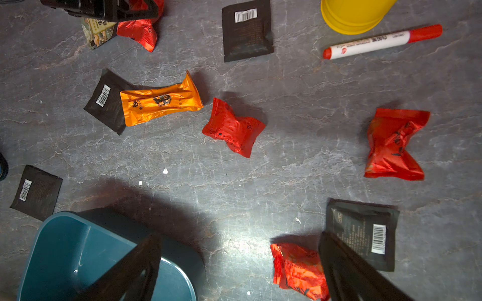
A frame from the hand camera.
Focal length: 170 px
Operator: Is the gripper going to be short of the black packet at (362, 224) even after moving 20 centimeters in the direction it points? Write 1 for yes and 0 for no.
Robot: 0
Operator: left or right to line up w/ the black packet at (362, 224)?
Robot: The answer is right.
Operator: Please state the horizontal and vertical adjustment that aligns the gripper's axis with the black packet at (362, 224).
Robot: Move the gripper 0.169 meters right and 0.103 meters down.
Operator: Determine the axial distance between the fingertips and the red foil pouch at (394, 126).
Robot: Still 0.139 meters.
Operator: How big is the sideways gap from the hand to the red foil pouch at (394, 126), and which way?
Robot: 0.194 meters right, more or less.
